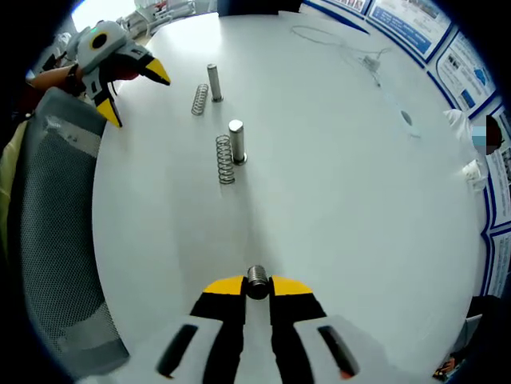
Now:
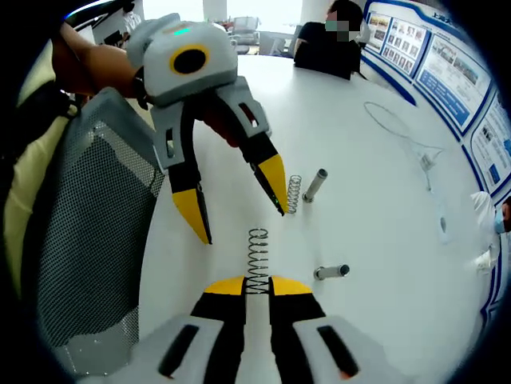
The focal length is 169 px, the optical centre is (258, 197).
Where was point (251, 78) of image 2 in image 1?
[175, 39]
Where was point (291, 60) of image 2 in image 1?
[216, 13]
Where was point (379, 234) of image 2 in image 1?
[314, 117]
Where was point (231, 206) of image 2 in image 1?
[153, 130]
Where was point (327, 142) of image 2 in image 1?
[243, 58]
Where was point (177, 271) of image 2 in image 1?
[118, 202]
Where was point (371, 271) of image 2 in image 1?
[313, 153]
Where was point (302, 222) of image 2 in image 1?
[216, 120]
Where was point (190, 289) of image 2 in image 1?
[128, 213]
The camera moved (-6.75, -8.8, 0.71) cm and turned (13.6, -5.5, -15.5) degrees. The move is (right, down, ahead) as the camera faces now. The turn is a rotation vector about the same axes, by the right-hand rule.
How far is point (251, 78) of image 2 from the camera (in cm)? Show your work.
Same point in image 1: (175, 39)
Lens distortion: too large to triangulate
Depth by eye: about 38.5 cm
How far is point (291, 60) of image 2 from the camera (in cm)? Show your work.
Same point in image 1: (216, 13)
Lens distortion: too large to triangulate
Depth by eye: about 50.5 cm
